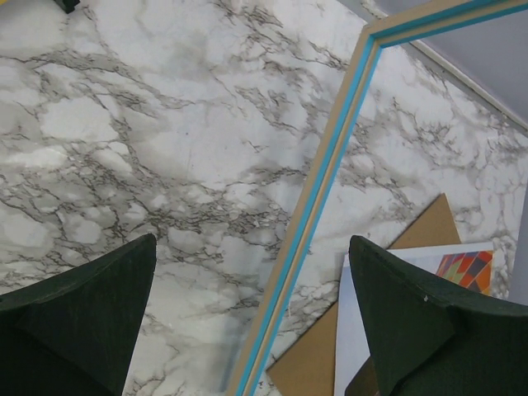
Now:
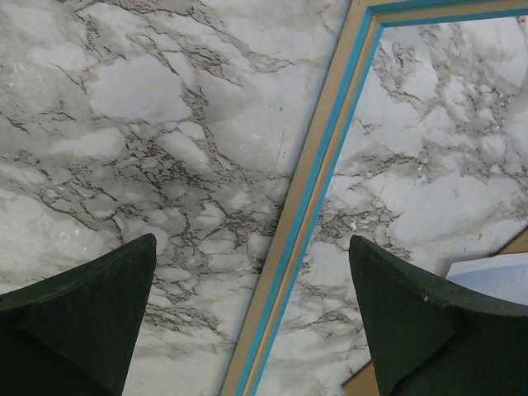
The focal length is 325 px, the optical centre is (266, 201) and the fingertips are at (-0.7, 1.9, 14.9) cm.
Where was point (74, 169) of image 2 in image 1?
[26, 174]
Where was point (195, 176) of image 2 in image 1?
[122, 182]
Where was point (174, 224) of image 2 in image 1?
[105, 219]
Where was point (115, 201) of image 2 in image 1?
[58, 200]
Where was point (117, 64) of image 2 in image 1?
[62, 102]
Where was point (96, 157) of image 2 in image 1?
[44, 166]
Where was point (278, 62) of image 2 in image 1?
[182, 102]
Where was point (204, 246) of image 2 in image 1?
[131, 237]
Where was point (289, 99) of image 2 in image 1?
[192, 127]
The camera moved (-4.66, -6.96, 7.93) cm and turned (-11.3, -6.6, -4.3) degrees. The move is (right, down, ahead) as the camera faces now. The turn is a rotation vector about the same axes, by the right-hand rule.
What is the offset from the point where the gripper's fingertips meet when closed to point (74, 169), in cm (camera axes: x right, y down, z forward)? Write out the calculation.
Same point in image 1: (26, 174)
Lens distortion: small
Without the rotation = (26, 174) rotated by (11.3, 6.6, 4.3) degrees = (76, 96)
Disparity in y = 96 - 169 = -73 px
Pixels from centre = 96 - 201 = -105 px
Depth = (focal length · move down - pixels from centre · move ahead) / disparity = (325 · (-6.96) - (-105) · 7.93) / (-73) = (-2262 - (-832.65)) / (-73) = -1429.35 / (-73) = 19.6 cm
Right of the camera = (x - centre x) · depth / focal length = (74 - 266) · 19.6 / 325 = -11.6 cm
Down from the camera = (y - centre y) · depth / focal length = (169 - 201) · 19.6 / 325 = -1.9 cm
From the fingertips = (right, down, depth) - fingertips = (-11.6, -1.9, 19.6) - (-0.7, 1.9, 14.9) = (-10.9, -3.8, 4.7) cm
Is that point where the fingertips would close? no
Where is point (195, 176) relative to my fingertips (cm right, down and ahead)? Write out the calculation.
Same point in image 1: (122, 182)
Lens distortion: small
Without the rotation = (122, 182) rotated by (11.3, 6.6, 4.3) degrees = (165, 109)
Disparity in y = 109 - 176 = -67 px
Pixels from centre = 109 - 201 = -92 px
Depth = (focal length · move down - pixels from centre · move ahead) / disparity = (325 · (-6.96) - (-92) · 7.93) / (-67) = (-2262 - (-729.56)) / (-67) = -1532.44 / (-67) = 22.9 cm
Right of the camera = (x - centre x) · depth / focal length = (195 - 266) · 22.9 / 325 = -5.0 cm
Down from the camera = (y - centre y) · depth / focal length = (176 - 201) · 22.9 / 325 = -1.8 cm
From the fingertips = (right, down, depth) - fingertips = (-5.0, -1.8, 22.9) - (-0.7, 1.9, 14.9) = (-4.3, -3.7, 8.0) cm
Is that point where the fingertips would close? no
